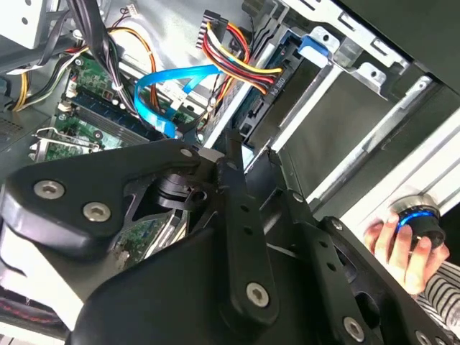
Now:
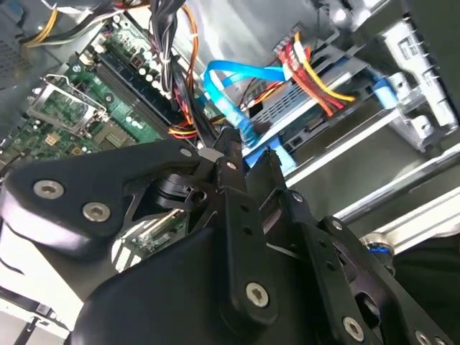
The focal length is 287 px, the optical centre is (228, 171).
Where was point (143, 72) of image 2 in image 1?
[116, 103]
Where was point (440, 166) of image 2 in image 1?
[409, 110]
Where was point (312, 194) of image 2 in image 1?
[305, 175]
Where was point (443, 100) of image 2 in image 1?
[376, 39]
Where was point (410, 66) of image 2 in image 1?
[319, 16]
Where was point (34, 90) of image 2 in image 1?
[31, 147]
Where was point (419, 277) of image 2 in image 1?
out of view
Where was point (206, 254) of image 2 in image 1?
on the gripper
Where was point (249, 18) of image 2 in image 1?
[197, 19]
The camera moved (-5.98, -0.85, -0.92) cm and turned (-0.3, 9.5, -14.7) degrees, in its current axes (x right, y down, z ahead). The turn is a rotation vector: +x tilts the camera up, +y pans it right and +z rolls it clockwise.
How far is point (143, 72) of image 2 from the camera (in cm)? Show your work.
Same point in image 1: (116, 103)
Lens distortion: small
With the camera's turn undone = (116, 103) rotated by (0.3, -9.5, 14.7) degrees = (81, 61)
Parallax in x = 81 − 143 = -62 px
Pixels from centre = 81 − 228 = -147 px
Depth = (focal length × move right − pixels from centre × move ahead) / parallax = (287 × (-5.98) − (-147) × (-0.92)) / (-62) = (-1716.26 − 135.24) / (-62) = -1851.5 / (-62) = 29.9 cm
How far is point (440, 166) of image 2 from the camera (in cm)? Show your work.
Same point in image 1: (409, 110)
Lens distortion: small
With the camera's turn undone = (409, 110) rotated by (0.3, -9.5, 14.7) degrees = (357, 152)
Parallax in x = 357 − 440 = -83 px
Pixels from centre = 357 − 228 = 129 px
Depth = (focal length × move right − pixels from centre × move ahead) / parallax = (287 × (-5.98) − 129 × (-0.92)) / (-83) = (-1716.26 − (-118.68)) / (-83) = -1597.58 / (-83) = 19.2 cm
